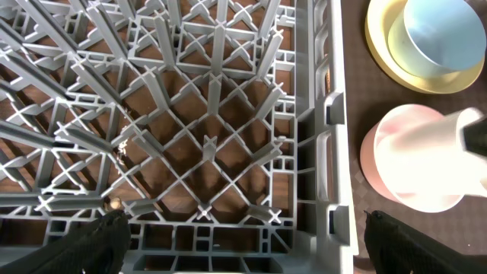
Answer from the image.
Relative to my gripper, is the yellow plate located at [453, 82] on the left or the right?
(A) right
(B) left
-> A
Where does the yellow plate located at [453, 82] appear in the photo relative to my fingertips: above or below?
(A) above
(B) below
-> A
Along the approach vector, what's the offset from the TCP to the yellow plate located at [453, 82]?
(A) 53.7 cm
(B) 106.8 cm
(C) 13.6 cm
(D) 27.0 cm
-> D
